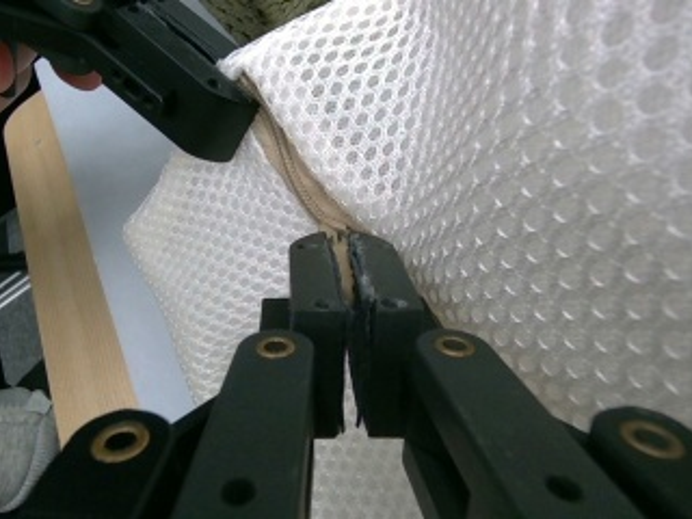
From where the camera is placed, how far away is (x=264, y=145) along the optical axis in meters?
0.127

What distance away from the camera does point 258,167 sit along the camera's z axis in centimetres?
13.0

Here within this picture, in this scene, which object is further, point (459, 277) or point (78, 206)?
point (78, 206)

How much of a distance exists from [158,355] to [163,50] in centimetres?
13.7

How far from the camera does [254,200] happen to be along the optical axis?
0.443 feet

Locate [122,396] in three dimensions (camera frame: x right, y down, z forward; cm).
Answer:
(-10.2, 6.3, 20.6)

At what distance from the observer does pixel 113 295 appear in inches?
8.85

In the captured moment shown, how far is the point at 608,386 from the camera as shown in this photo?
0.289ft

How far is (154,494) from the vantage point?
49mm

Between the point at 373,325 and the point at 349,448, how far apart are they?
0.203 ft

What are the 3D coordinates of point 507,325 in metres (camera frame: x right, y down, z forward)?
(0.034, 0.014, 0.103)

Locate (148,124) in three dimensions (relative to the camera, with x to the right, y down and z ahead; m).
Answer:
(-0.122, -0.083, 0.279)

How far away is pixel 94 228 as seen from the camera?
0.252 meters

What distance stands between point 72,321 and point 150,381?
0.076m

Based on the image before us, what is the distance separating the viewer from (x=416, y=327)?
0.078 metres

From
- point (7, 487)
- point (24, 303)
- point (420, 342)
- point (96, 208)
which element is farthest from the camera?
point (24, 303)

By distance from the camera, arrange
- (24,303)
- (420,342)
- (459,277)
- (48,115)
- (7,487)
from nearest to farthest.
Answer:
(420,342), (459,277), (7,487), (48,115), (24,303)

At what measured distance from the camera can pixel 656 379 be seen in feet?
0.277

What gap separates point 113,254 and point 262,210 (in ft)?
0.469

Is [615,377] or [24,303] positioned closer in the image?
[615,377]

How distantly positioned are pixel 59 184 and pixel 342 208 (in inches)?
9.86

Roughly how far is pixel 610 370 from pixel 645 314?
0.013m

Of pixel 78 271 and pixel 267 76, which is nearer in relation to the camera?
pixel 267 76
